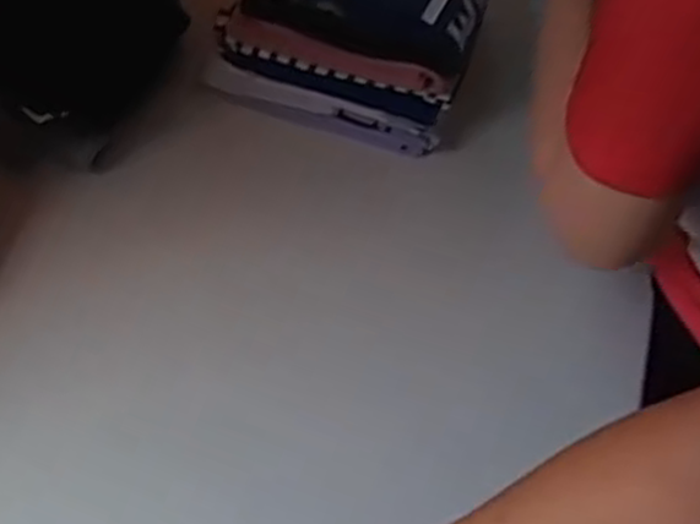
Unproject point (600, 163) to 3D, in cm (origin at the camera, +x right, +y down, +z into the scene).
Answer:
(12.7, -5.2, 50.1)

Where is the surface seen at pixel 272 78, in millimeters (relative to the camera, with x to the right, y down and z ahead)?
(-71, -158, 756)

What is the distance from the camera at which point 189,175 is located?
745 millimetres

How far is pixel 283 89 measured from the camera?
2.494 feet

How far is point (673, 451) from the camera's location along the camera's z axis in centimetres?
39.6

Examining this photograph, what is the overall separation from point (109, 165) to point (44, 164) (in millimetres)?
58

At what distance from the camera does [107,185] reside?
710mm

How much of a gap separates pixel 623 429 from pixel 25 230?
464 millimetres

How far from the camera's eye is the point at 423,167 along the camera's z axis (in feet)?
2.534

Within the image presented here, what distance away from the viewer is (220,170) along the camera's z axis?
2.480 feet

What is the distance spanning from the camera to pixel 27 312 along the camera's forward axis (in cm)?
66.4

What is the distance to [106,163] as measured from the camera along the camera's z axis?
0.715 meters

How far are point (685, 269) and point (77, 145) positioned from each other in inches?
18.30

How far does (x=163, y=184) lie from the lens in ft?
2.408

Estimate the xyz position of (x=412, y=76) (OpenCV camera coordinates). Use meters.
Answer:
(0.044, -0.150, 0.731)

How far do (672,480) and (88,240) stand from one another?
0.477 m
